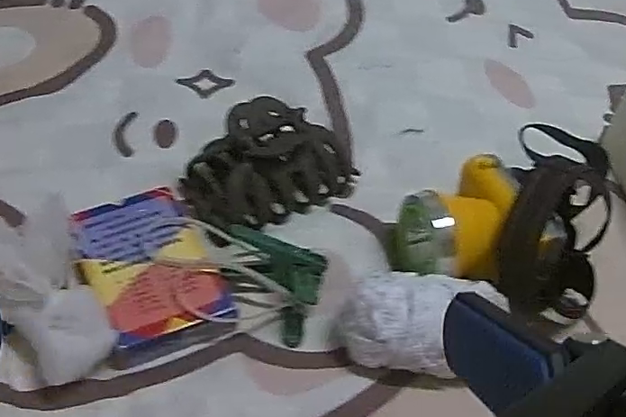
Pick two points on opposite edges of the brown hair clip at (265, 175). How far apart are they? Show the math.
Actual size ≈ 6.7 cm
Edge pixels: (236, 105), (285, 222)
Apparent size = √((285 − 236)² + (222 − 105)²) = 127 px
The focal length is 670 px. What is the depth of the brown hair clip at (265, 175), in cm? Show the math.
Depth = focal length × actual size / apparent size = 670 × 6.7 / 127 = 35.3 cm
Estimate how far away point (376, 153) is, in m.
0.393
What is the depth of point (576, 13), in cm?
49.8
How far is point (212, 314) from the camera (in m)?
0.297
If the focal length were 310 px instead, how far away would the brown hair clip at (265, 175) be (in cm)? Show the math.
Depth = focal length × actual size / apparent size = 310 × 6.7 / 127 = 16.4 cm
